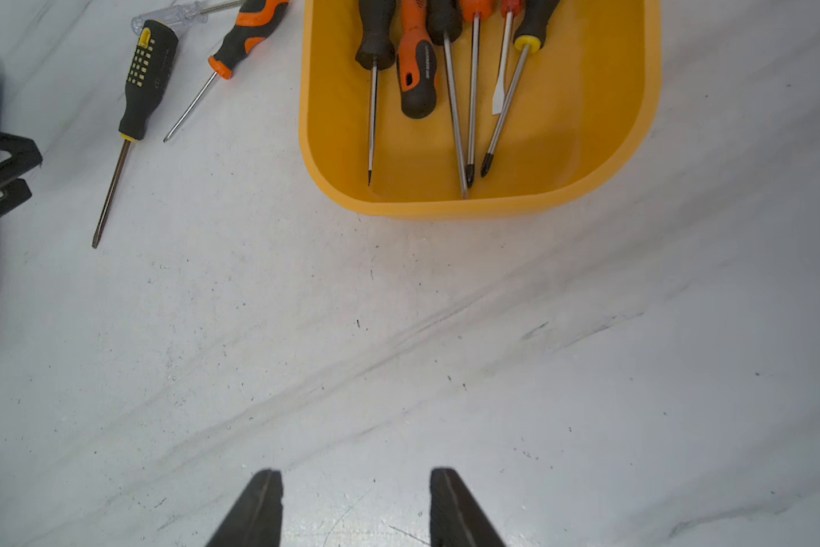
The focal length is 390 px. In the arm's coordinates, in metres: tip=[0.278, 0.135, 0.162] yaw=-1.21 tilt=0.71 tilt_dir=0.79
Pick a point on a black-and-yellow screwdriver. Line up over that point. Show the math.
Black-and-yellow screwdriver: at (158, 43)
Going straight down, the gripper lands at: (440, 404)
Error right in the picture ≈ -0.219 m
Error up in the picture ≈ 0.262 m
Picture right, in the arm's axes = (cos(yaw), sin(yaw)) = (cos(-1.21), sin(-1.21)) = (0.353, -0.936)
Picture up, in the arm's axes = (-sin(yaw), cos(yaw)) = (0.936, 0.353)
Move = error right * picture right + error up * picture up = -0.219 * (0.353, -0.936) + 0.262 * (0.936, 0.353) = (0.168, 0.297) m
Target = tip + move = (0.278, 0.135) + (0.168, 0.297) = (0.446, 0.432) m
Distance to move = sqrt(0.168^2 + 0.297^2) = 0.341 m
Lined up to begin with (within 0.02 m)? 0.341 >= 0.02, so no
